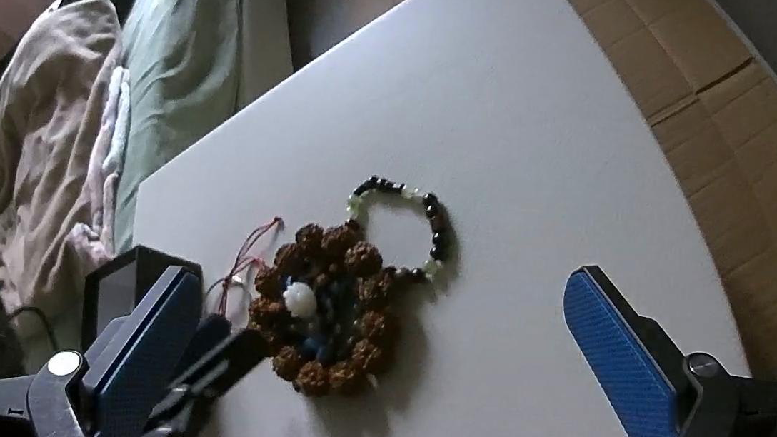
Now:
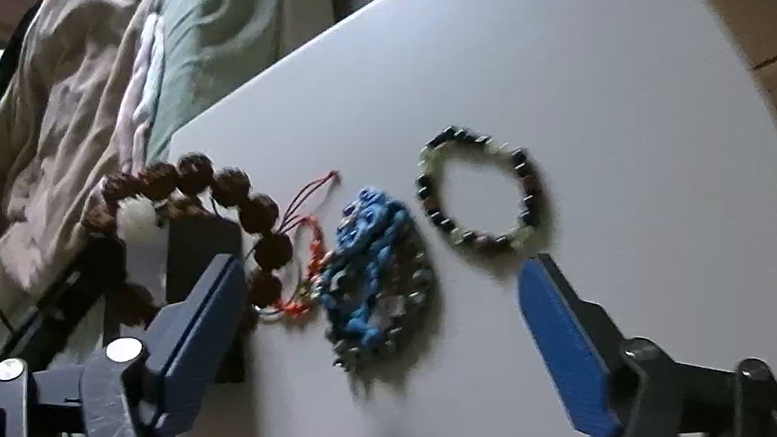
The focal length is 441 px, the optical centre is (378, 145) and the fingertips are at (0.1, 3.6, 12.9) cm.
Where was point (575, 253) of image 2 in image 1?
[484, 284]
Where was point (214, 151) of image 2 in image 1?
[175, 201]
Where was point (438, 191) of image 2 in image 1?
[364, 232]
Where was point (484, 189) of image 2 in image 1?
[402, 229]
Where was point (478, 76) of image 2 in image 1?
[397, 130]
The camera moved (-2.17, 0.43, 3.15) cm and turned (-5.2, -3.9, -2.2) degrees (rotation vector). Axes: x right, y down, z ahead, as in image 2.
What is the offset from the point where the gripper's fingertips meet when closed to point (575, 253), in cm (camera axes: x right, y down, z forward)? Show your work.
In image 1: (484, 284)
Lens distortion: too large to triangulate
Depth by eye: about 16.3 cm
Right of the camera: about 8.0 cm
Down from the camera: about 4.4 cm
Offset = (right, down, depth) - fingertips = (8.0, 4.4, 16.3) - (0.1, 3.6, 12.9) = (7.9, 0.8, 3.4) cm
Between the fingers? no
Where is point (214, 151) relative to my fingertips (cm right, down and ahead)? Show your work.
In image 1: (175, 201)
Lens distortion: too large to triangulate
Depth by eye: about 35.0 cm
Right of the camera: about -13.6 cm
Down from the camera: about 0.5 cm
Offset = (right, down, depth) - fingertips = (-13.6, 0.5, 35.0) - (0.1, 3.6, 12.9) = (-13.7, -3.1, 22.1) cm
Between the fingers? no
